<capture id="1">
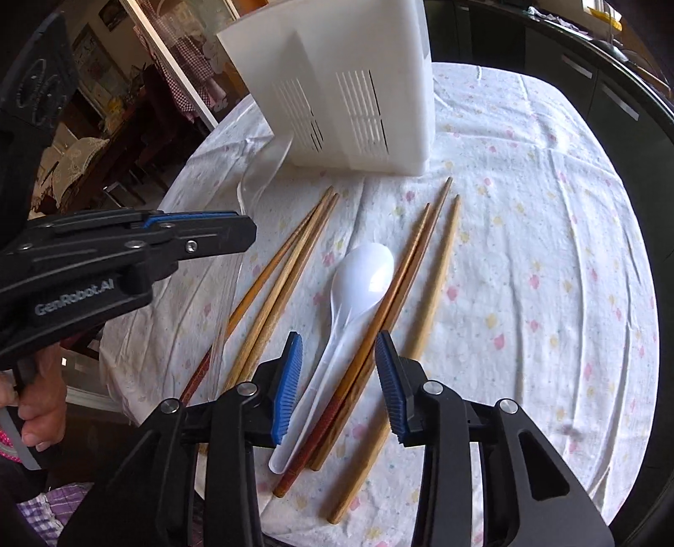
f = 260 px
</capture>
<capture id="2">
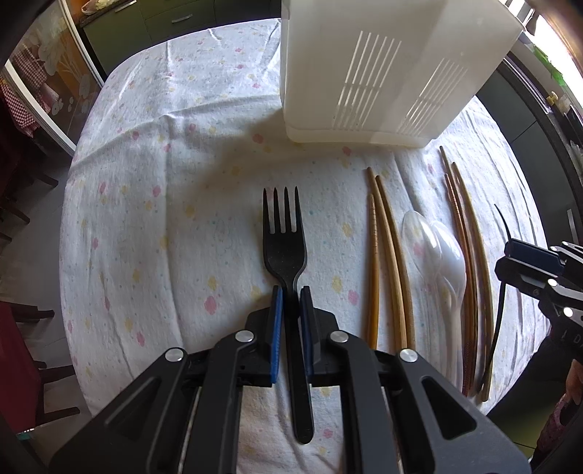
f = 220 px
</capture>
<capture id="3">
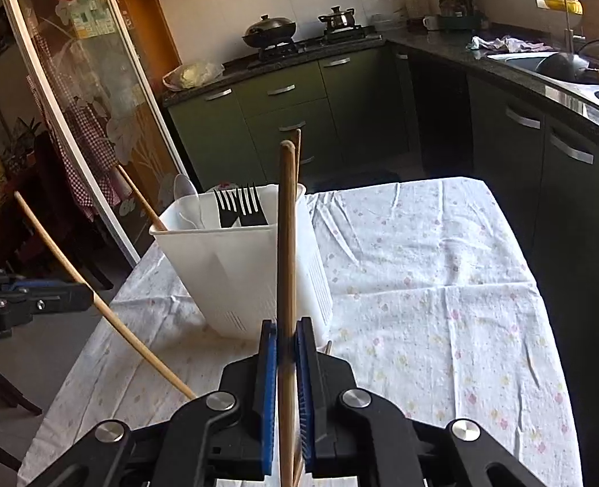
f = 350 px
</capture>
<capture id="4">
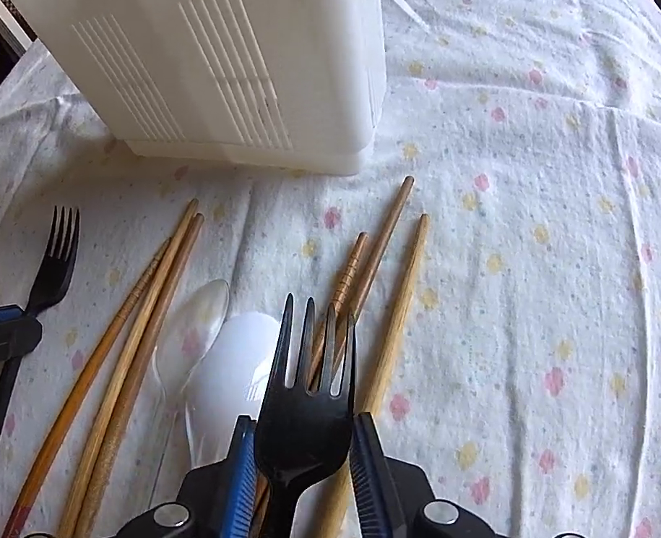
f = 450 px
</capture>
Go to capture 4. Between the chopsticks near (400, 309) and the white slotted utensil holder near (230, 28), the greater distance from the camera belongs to the chopsticks.
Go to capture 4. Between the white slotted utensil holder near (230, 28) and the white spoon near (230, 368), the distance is 122 millimeters.
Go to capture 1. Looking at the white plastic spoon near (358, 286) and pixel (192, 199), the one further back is pixel (192, 199).
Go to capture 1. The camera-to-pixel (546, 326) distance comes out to 119 millimeters.
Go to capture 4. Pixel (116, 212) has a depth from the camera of 209 millimeters.
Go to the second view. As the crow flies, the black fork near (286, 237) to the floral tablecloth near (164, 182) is 98 millimeters.
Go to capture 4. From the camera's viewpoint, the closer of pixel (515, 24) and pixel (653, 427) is pixel (653, 427).
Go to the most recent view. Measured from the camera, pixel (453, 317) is 164 millimeters away.
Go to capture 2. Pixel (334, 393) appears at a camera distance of 115 millimeters.
